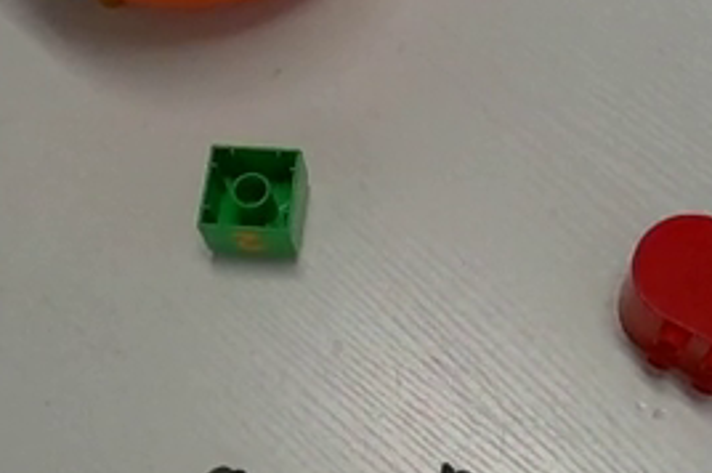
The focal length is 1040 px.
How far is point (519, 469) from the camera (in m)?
0.34
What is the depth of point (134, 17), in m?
0.40
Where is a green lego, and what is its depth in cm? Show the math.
Position in the image: (253, 216)
Edge pixels: (250, 256), (257, 148)
Apparent size = √((257 − 250)² + (256 − 148)²) = 108 px
True size ≈ 3.7 cm
Depth = focal length × true size ÷ apparent size = 1040 × 3.7 ÷ 108 = 35.6 cm
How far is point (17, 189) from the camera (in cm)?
38.3
